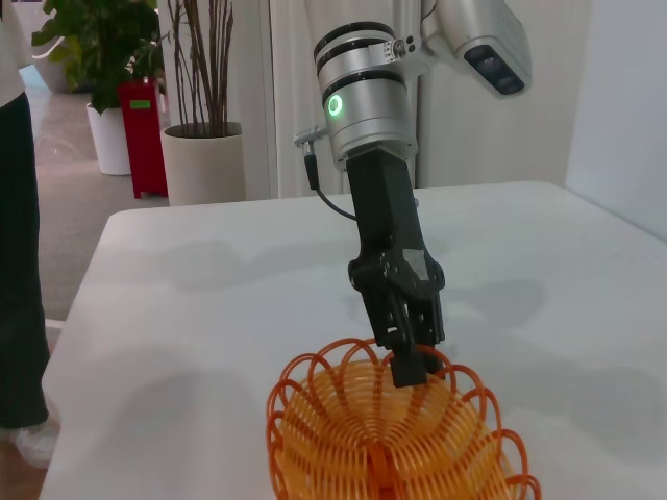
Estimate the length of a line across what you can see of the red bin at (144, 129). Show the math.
Actual span ≈ 55.4 cm
Edges: (137, 80), (147, 194)
Span in pixels = √((147 - 137)² + (194 - 80)²) = 114 px
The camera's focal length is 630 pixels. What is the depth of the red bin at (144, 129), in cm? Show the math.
Distance from the camera = focal length · actual span / span in pixels = 630 · 55.4 / 114 = 306.2 cm
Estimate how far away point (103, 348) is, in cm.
48.5
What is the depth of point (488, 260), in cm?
62.4
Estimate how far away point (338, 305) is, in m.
0.54
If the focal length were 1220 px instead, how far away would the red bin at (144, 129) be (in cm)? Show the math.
Distance from the camera = focal length · actual span / span in pixels = 1220 · 55.4 / 114 = 592.9 cm
